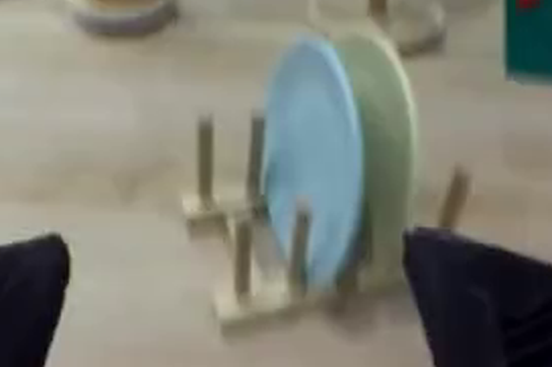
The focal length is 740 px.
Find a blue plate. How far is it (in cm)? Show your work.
Pixel: (311, 112)
Edge pixels: (313, 37), (313, 286)
Span in the image = 286 - 37 = 249 px
Real span: about 10.9 cm
Depth = focal length * real span / span in the image = 740 * 10.9 / 249 = 32.4 cm
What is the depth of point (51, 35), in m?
0.537
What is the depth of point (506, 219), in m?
0.403
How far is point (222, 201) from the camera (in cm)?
39.0
